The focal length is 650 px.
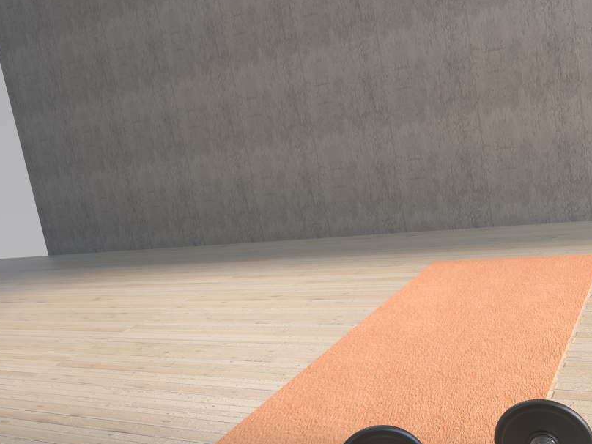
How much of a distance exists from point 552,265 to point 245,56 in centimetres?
232

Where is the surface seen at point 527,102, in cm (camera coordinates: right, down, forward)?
(116, -60, 324)

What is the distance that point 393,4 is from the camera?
3482 mm

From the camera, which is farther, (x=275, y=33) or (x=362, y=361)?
(x=275, y=33)

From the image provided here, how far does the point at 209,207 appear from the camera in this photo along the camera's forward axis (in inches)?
175

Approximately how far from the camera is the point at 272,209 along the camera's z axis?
13.7ft

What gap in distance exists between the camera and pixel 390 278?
2799mm

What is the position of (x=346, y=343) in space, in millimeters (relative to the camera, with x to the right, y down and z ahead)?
(166, 395, 2103)

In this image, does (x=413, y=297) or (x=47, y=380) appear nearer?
(x=47, y=380)

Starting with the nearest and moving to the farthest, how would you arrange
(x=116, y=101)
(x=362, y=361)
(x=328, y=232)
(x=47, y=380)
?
(x=362, y=361), (x=47, y=380), (x=328, y=232), (x=116, y=101)

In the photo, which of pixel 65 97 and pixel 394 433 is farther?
pixel 65 97

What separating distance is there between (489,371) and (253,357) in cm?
79

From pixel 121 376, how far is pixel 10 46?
3776 mm

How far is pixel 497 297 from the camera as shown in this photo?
229cm

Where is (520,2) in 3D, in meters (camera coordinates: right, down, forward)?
(1.10, -1.07, 3.16)

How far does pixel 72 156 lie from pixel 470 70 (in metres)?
3.08

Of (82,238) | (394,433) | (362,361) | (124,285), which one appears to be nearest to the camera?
(394,433)

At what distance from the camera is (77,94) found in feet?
15.8

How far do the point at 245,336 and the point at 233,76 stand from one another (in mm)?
2191

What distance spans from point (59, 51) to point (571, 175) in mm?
3627

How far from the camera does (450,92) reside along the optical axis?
343 centimetres

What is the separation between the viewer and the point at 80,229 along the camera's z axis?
5141 millimetres

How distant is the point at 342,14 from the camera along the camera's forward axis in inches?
143
